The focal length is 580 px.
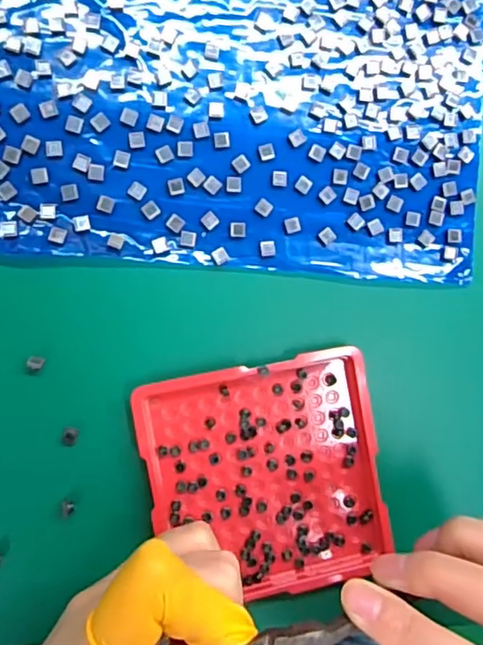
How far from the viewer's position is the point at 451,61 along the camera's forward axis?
0.26 meters

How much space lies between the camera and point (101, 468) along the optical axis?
0.802 feet

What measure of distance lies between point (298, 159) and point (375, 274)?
6.1cm

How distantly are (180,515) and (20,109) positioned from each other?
0.593 feet

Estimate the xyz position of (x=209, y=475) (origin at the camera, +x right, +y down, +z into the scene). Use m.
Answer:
(-0.014, 0.066, 0.251)

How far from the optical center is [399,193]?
0.26 metres

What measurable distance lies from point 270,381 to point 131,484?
7.3cm

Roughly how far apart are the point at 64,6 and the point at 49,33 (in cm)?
1.3

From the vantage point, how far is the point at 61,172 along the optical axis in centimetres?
23.7

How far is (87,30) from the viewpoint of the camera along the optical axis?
0.24 metres

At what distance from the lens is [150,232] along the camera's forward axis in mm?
243

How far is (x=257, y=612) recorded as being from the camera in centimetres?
24.4

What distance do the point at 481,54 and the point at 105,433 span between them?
0.785ft

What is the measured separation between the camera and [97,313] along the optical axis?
0.791ft

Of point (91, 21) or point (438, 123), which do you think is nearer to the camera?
point (91, 21)

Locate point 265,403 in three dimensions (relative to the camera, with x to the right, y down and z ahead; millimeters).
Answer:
(11, 35, 254)

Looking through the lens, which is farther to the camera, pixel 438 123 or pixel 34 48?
pixel 438 123

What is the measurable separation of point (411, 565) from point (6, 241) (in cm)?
19.3

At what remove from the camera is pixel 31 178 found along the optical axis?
23.5 cm

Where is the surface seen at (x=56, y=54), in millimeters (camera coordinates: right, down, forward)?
(-76, -110, 235)
